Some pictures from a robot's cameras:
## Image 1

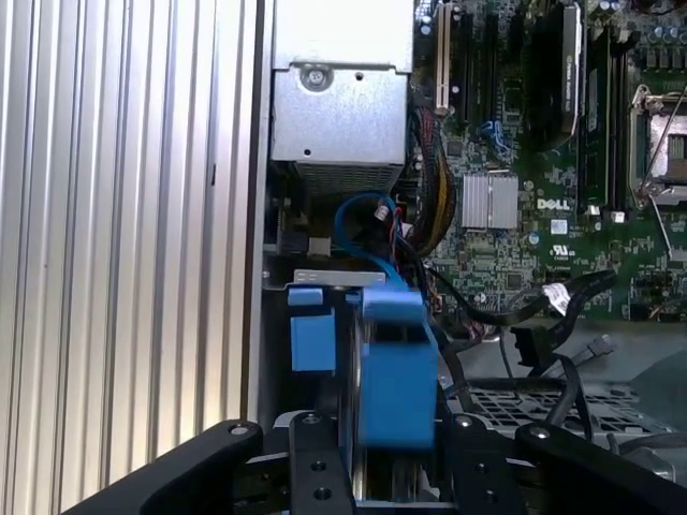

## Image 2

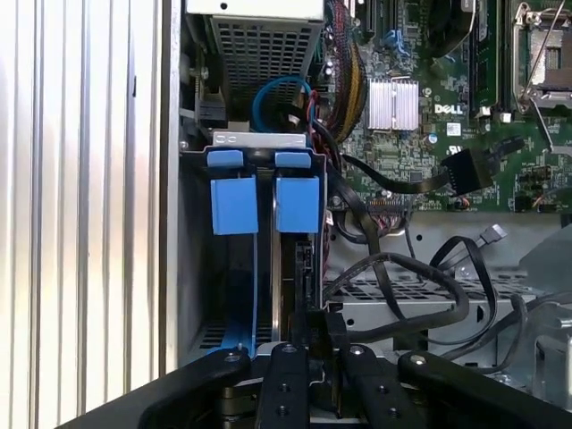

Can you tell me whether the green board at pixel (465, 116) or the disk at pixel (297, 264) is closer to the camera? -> disk
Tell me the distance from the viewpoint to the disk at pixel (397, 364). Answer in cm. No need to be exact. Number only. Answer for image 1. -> 11
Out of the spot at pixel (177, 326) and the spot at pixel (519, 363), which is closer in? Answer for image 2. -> spot at pixel (177, 326)
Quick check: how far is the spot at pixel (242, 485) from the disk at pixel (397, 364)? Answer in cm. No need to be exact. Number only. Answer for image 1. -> 5
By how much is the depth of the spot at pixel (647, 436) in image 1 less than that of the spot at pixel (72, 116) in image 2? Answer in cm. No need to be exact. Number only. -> 8
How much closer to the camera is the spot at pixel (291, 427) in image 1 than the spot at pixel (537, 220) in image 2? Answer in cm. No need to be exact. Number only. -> 22
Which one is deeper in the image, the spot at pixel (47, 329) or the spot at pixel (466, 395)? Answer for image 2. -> spot at pixel (47, 329)
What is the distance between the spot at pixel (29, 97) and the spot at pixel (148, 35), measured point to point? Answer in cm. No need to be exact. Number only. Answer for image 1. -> 12
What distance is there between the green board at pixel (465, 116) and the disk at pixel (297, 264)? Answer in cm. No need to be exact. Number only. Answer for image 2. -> 24
